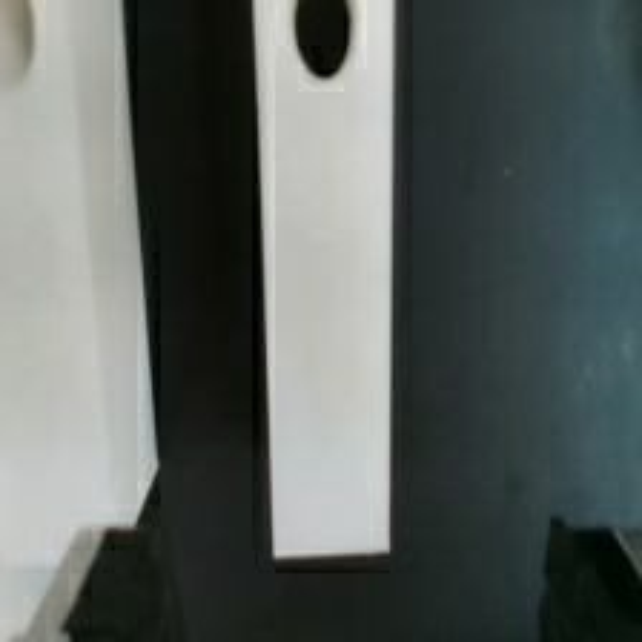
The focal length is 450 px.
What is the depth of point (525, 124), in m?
0.135
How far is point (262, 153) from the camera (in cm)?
10.5
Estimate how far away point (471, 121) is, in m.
0.134
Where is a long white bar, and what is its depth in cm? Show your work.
Pixel: (322, 288)
Opposite edges: (265, 282), (391, 282)
Span in pixels = 391 − 265 = 126 px
True span ≈ 3.0 cm
Depth = focal length × true span / span in pixels = 450 × 3.0 / 126 = 10.7 cm
